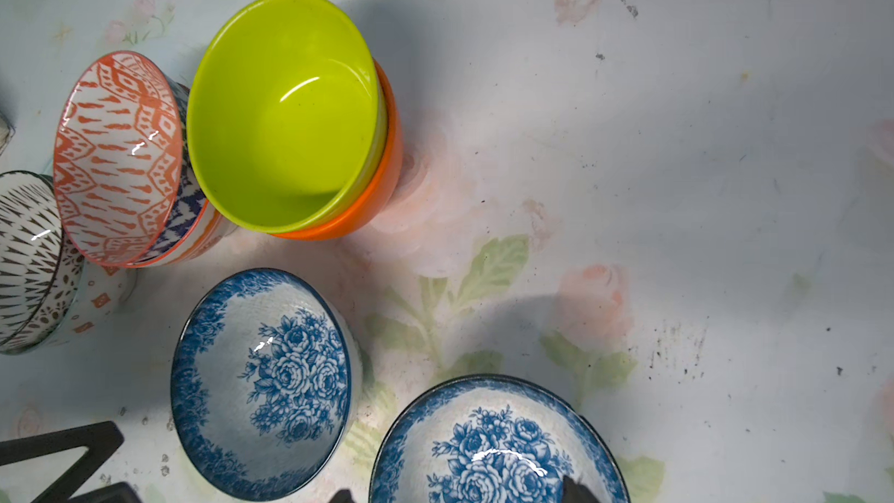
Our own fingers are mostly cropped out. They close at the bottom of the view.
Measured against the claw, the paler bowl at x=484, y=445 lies right.
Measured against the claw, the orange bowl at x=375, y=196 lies left.
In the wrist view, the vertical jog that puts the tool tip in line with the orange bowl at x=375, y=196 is 41 mm up.
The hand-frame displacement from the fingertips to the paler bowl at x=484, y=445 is 19 mm right, 83 mm down and 92 mm forward.
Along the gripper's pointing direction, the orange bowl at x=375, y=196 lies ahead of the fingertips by 138 mm.
